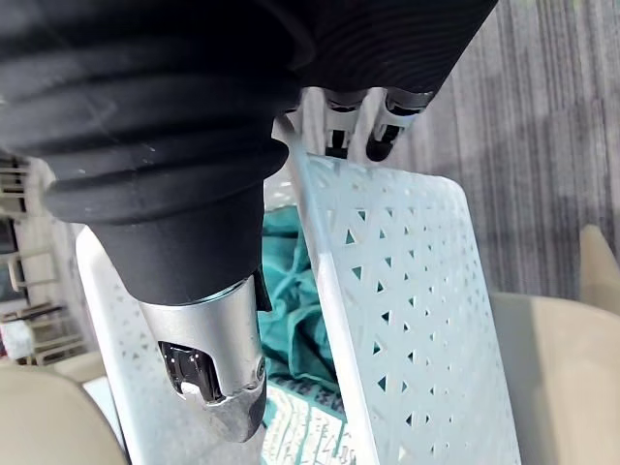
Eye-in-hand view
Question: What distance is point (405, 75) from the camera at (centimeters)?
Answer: Around 8.3 centimeters.

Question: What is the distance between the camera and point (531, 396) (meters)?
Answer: Around 0.154 meters.

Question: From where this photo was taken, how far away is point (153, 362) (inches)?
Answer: Around 9.2 inches.

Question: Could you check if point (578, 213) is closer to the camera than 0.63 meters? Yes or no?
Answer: Yes.

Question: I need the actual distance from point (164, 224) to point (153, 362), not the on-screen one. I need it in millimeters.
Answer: Around 229 millimeters.

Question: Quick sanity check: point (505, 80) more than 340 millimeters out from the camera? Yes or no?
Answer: Yes.

